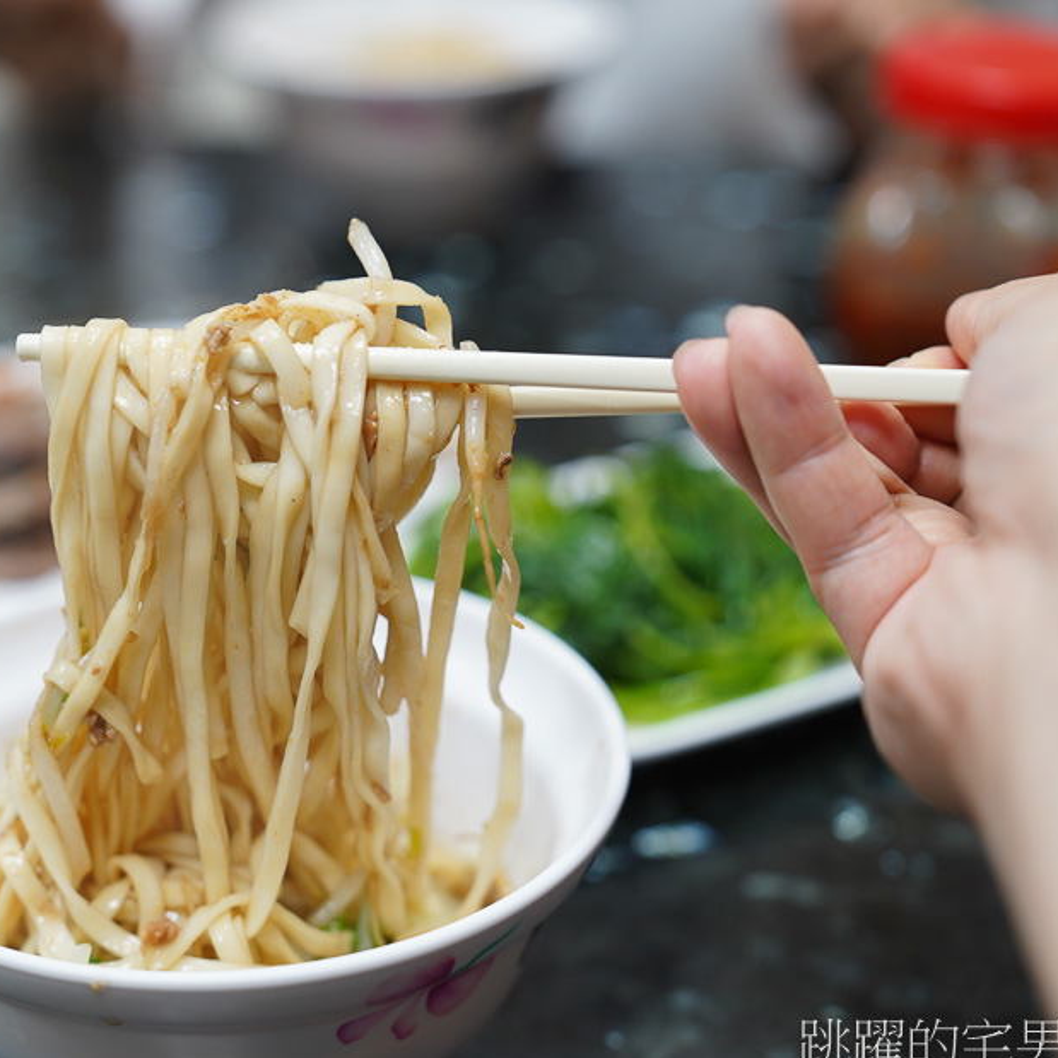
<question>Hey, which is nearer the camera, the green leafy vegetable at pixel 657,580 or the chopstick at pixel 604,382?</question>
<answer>The chopstick.</answer>
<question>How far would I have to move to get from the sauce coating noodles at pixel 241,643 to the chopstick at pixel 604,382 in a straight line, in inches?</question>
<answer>Just about 2.8 in.</answer>
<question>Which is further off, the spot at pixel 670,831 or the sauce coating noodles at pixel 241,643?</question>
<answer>The spot at pixel 670,831 is more distant.</answer>
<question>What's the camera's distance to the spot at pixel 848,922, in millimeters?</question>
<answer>392 mm from the camera.</answer>
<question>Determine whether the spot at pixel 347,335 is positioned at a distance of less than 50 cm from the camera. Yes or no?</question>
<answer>Yes.</answer>
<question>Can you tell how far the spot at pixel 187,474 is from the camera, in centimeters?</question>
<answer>Estimated at 31.8 cm.</answer>
